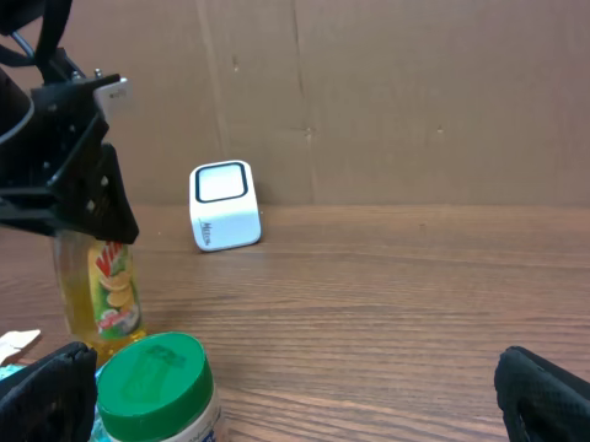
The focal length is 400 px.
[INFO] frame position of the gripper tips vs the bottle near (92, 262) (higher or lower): lower
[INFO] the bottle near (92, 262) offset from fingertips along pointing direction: 17.5 centimetres
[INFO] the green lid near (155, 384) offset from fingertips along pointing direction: 9.6 centimetres
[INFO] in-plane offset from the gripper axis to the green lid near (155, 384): left by 8.8 centimetres / down by 11.1 centimetres
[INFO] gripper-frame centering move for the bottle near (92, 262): left by 15.5 centimetres / down by 7.6 centimetres
